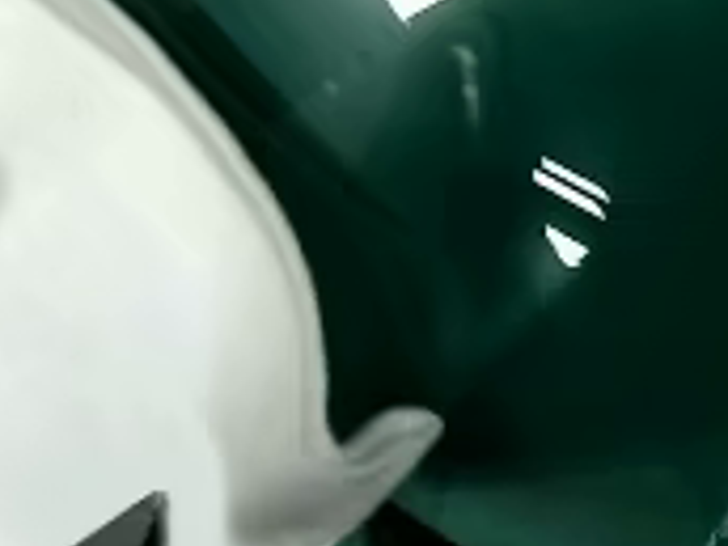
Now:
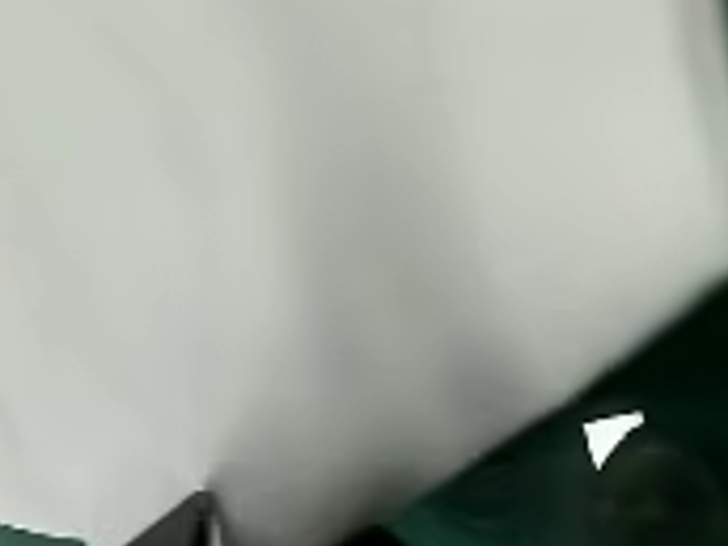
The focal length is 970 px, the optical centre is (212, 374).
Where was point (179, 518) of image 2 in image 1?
on the gripper
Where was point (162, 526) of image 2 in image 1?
on the gripper
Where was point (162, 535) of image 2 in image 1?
on the gripper
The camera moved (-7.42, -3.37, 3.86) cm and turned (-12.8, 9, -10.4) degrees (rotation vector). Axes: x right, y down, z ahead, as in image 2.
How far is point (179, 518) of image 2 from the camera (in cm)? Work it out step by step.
In image 1: it moves with the camera, so can't triangulate
Depth ≈ 15.2 cm
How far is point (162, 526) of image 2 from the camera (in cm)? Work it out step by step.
In image 1: it moves with the camera, so can't triangulate
Depth ≈ 14.8 cm
